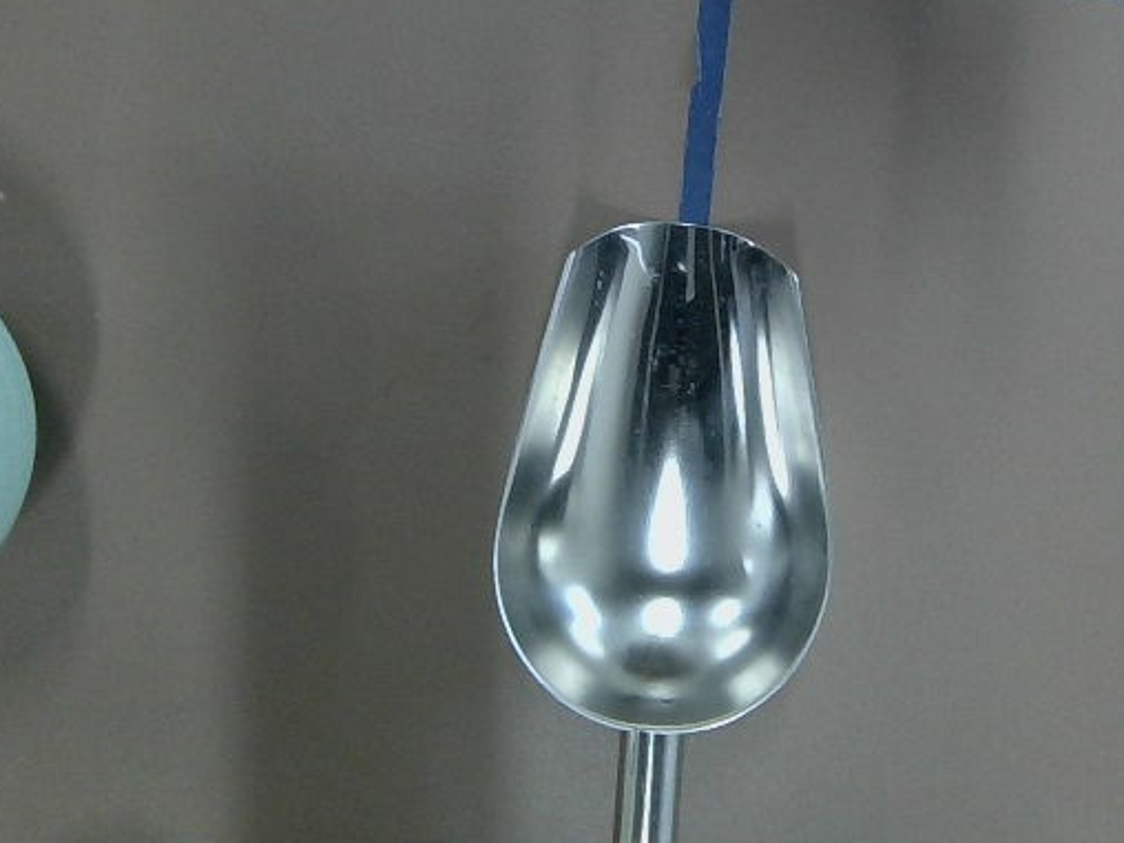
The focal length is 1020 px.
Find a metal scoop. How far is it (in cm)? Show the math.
Location: (662, 523)
Edges: (498, 533), (826, 533)
Size in pixels = 826 − 498 = 328 px
Real size ≈ 10.1 cm
Depth = focal length × real size ÷ size in pixels = 1020 × 10.1 ÷ 328 = 31.4 cm
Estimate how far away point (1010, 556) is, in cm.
33.6
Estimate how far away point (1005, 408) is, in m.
0.33
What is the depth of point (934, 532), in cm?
33.6
